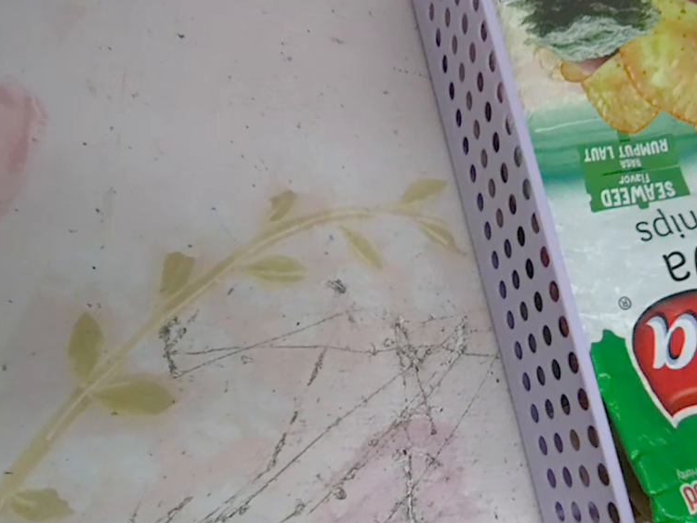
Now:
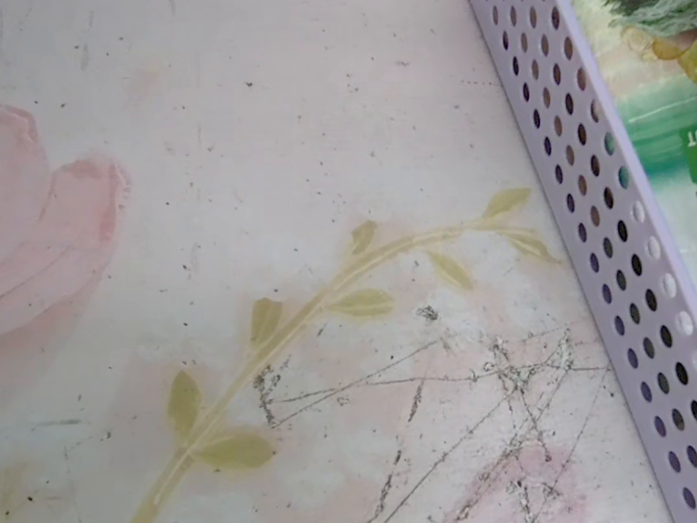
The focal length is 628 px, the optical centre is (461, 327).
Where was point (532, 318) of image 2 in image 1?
[434, 302]
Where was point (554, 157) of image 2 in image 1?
[470, 157]
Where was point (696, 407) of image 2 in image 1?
[564, 400]
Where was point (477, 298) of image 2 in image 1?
[384, 278]
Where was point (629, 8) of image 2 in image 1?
[543, 30]
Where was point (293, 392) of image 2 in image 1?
[197, 346]
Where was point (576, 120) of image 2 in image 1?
[492, 128]
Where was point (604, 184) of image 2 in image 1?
[510, 191]
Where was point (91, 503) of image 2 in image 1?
out of view
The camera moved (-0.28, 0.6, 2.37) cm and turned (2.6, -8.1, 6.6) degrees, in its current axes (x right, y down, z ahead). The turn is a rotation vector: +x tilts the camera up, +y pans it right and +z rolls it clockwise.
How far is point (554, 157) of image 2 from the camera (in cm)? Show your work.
Match in image 1: (470, 157)
Lens distortion: small, but non-square pixels can throw off triangulation
Estimated depth: about 29.6 cm
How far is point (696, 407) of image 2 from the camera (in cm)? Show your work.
Match in image 1: (564, 400)
Lens distortion: small
Without the rotation = (564, 400) rotated by (-2.6, 8.1, -6.6) degrees = (669, 414)
Disparity in x = 669 - 696 = -27 px
Pixels from centre = 669 - 461 = 208 px
Depth = (focal length * move right - pixels from centre * move ahead) / disparity = (628 * (-0.28) - 208 * 2.37) / (-27) = (-175.84 - 492.96) / (-27) = -668.8 / (-27) = 24.8 cm
